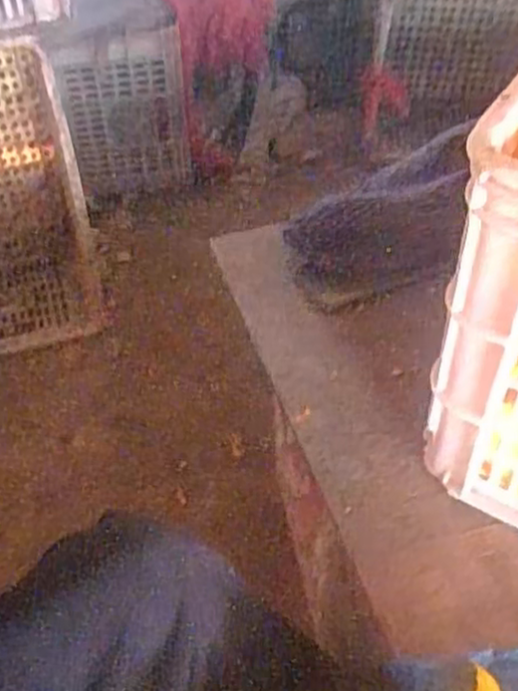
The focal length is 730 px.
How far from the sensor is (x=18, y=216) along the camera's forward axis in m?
1.396

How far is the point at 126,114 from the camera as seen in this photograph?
154.2 centimetres

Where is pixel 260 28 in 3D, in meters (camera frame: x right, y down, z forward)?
(-0.005, -0.636, 1.649)

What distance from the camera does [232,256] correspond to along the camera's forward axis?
0.864 meters

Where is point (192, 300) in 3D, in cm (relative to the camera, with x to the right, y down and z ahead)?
(-12.5, -7.6, 137.1)

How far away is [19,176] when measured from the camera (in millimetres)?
1355

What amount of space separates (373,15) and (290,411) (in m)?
1.142

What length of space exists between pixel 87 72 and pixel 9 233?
34.1 centimetres

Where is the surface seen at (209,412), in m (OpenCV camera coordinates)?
(-0.083, 0.115, 1.205)

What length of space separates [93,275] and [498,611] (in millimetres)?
1113

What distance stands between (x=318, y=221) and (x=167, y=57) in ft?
2.610

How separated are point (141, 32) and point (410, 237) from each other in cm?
86.2

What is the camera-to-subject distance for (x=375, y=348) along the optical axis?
74.3 cm

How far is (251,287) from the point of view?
818mm

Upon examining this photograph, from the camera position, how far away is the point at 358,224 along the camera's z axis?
847mm

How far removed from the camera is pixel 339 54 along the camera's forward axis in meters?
1.695

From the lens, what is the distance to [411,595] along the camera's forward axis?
1.780 feet
